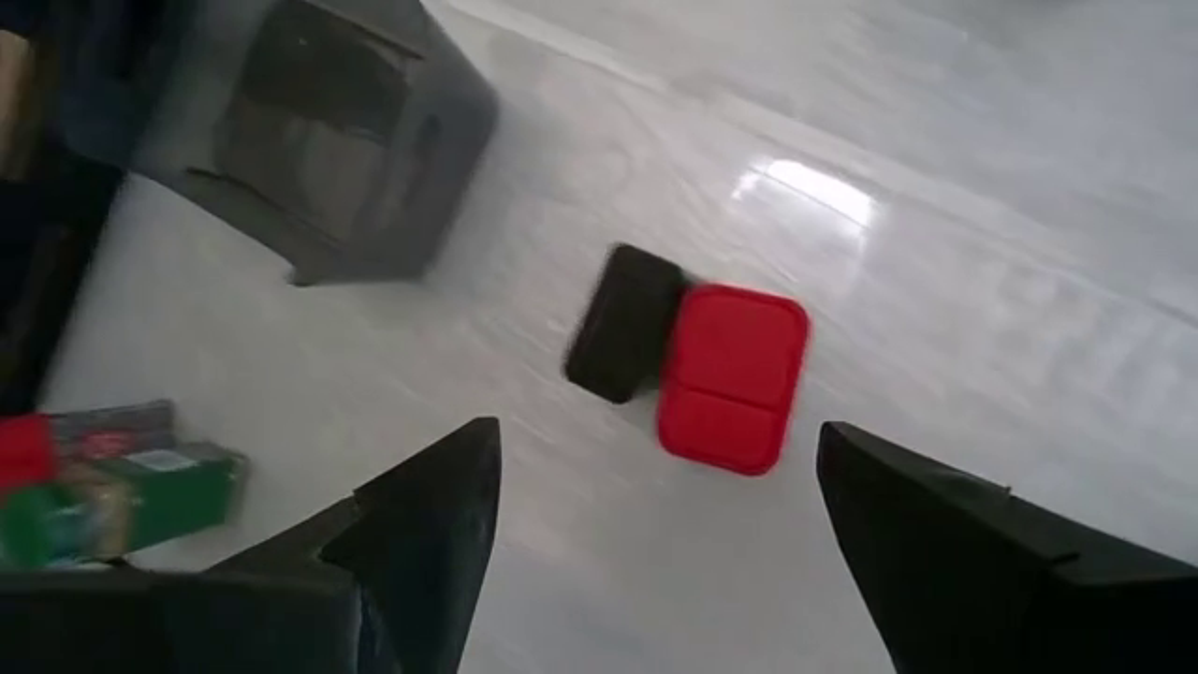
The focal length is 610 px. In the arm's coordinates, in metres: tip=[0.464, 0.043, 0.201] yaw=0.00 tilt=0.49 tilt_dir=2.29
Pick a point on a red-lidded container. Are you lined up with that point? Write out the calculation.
Red-lidded container: at (736, 377)
Going straight down, the gripper lands at: (747, 393)
Offset right in the picture ≈ -0.004 m
Offset up in the picture ≈ 0.006 m
Picture right, in the arm's axes = (cos(yaw), sin(yaw)) = (cos(0.00), sin(0.00)) = (1.000, 0.000)
Picture up, in the arm's axes = (-sin(yaw), cos(yaw)) = (0.000, 1.000)
Move = offset right × picture right + offset up × picture up = -0.004 × (1.000, 0.000) + 0.006 × (0.000, 1.000) = (-0.004, 0.006) m
New position = tip + move = (0.464, 0.043) + (-0.004, 0.006) = (0.460, 0.049) m
Length of the move = √((-0.004)² + 0.006²) = 0.007 m
Lined up (within 0.02 m)? 0.007 < 0.02, so yes
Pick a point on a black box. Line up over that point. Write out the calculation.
Black box: at (624, 322)
Going straight down, the gripper lands at: (747, 393)
Offset right in the picture ≈ -0.046 m
Offset up in the picture ≈ 0.026 m
Picture right, in the arm's axes = (cos(yaw), sin(yaw)) = (cos(0.00), sin(0.00)) = (1.000, 0.000)
Picture up, in the arm's axes = (-sin(yaw), cos(yaw)) = (0.000, 1.000)
Move = offset right × picture right + offset up × picture up = -0.046 × (1.000, 0.000) + 0.026 × (0.000, 1.000) = (-0.046, 0.026) m
New position = tip + move = (0.464, 0.043) + (-0.046, 0.026) = (0.418, 0.069) m
Length of the move = √((-0.046)² + 0.026²) = 0.053 m
Lined up before moving (within 0.02 m)? 0.053 ≥ 0.02, so no
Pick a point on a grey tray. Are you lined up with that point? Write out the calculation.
Grey tray: at (321, 130)
Going straight down, the gripper lands at: (747, 393)
Offset right in the picture ≈ -0.259 m
Offset up in the picture ≈ 0.146 m
Picture right, in the arm's axes = (cos(yaw), sin(yaw)) = (cos(0.00), sin(0.00)) = (1.000, 0.000)
Picture up, in the arm's axes = (-sin(yaw), cos(yaw)) = (0.000, 1.000)
Move = offset right × picture right + offset up × picture up = -0.259 × (1.000, 0.000) + 0.146 × (0.000, 1.000) = (-0.259, 0.146) m
New position = tip + move = (0.464, 0.043) + (-0.259, 0.146) = (0.205, 0.189) m
Length of the move = √((-0.259)² + 0.146²) = 0.297 m
Lined up (within 0.02 m)? 0.297 ≥ 0.02, so no
